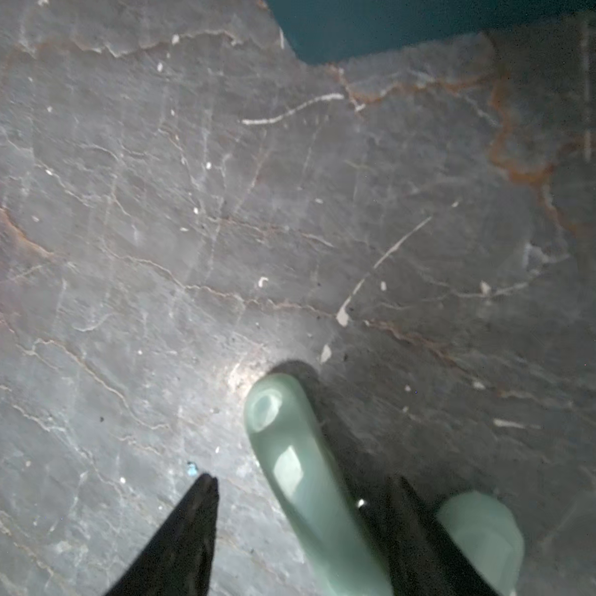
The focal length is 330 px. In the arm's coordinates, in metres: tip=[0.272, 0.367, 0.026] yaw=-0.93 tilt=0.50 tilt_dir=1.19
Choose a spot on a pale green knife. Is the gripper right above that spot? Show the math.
Pale green knife: at (284, 439)
Going straight down, the gripper lands at: (310, 480)
Offset right in the image ≈ -0.009 m
Offset up in the image ≈ 0.010 m
Image right, in the arm's axes = (cos(yaw), sin(yaw)) = (cos(-0.93), sin(-0.93)) = (0.598, -0.802)
Image up, in the arm's axes = (-sin(yaw), cos(yaw)) = (0.802, 0.598)
Move = offset right * image right + offset up * image up = -0.009 * (0.598, -0.802) + 0.010 * (0.802, 0.598) = (0.003, 0.013) m
Target = tip + move = (0.272, 0.367) + (0.003, 0.013) = (0.275, 0.380) m
Length of the move = sqrt(0.003^2 + 0.013^2) = 0.013 m
Lined up (within 0.02 m)? 0.013 < 0.02, so yes
